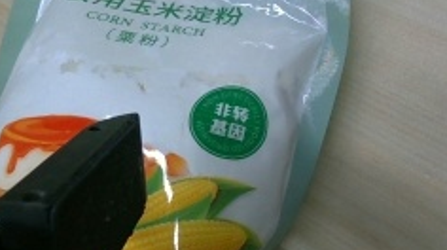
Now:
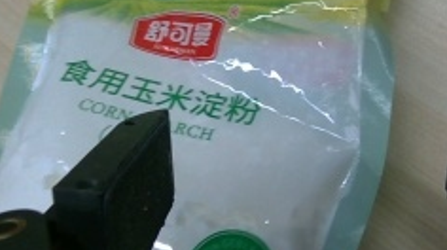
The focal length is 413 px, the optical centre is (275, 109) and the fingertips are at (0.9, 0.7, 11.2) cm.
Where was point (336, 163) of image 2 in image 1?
[310, 43]
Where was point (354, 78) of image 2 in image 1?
out of view
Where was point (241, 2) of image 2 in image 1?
out of view
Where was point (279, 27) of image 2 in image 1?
out of view
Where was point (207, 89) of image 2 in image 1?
[196, 4]
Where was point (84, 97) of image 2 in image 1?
[89, 10]
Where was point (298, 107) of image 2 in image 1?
[275, 5]
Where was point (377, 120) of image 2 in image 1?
[338, 16]
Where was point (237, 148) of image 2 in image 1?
[226, 40]
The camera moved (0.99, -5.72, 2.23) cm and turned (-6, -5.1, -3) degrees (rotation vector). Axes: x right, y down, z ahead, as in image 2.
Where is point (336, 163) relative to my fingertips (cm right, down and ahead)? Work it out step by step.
In image 1: (310, 43)
Lens distortion: small
Without the rotation = (310, 43) rotated by (6, 5.1, 3) degrees = (353, 0)
Shift in y = 0 - 163 = -163 px
Pixels from centre = 0 - 109 = -109 px
Depth = (focal length * move down - pixels from centre * move ahead) / shift = (413 * (-5.72) - (-109) * 2.23) / (-163) = (-2362.36 - (-243.07)) / (-163) = -2119.29 / (-163) = 13.0 cm
Right of the camera = (x - centre x) * depth / focal length = (336 - 275) * 13.0 / 413 = 1.9 cm
Down from the camera = (y - centre y) * depth / focal length = (163 - 109) * 13.0 / 413 = 1.7 cm
Offset = (right, down, depth) - fingertips = (1.9, 1.7, 13.0) - (0.9, 0.7, 11.2) = (1.0, 1.0, 1.8) cm
If I closed now, would that point be between the fingertips? maybe
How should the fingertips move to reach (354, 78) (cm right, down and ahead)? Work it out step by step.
In image 1: out of view, so can't triangulate
Estimated depth ≈ 13.8 cm
Right of the camera = (x - centre x) * depth / focal length = (354 - 275) * 13.8 / 413 = 2.6 cm
Down from the camera = (y - centre y) * depth / focal length = (78 - 109) * 13.8 / 413 = -1.0 cm
Offset = (right, down, depth) - fingertips = (2.6, -1.0, 13.8) - (0.9, 0.7, 11.2) = (1.7, -1.7, 2.6) cm
If I closed now, would that point be between the fingertips? no
